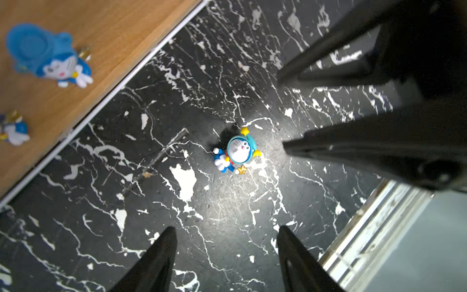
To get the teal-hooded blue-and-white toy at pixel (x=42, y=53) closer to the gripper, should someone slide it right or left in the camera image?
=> right
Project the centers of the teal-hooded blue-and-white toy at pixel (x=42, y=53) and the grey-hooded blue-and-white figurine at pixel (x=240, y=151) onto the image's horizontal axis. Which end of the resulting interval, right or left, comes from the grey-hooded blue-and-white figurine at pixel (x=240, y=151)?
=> right
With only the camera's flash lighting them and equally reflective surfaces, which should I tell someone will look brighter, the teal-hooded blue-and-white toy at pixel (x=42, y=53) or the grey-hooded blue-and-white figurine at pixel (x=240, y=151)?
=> the teal-hooded blue-and-white toy
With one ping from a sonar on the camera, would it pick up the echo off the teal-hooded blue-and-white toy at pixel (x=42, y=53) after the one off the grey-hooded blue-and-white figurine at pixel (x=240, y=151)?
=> no
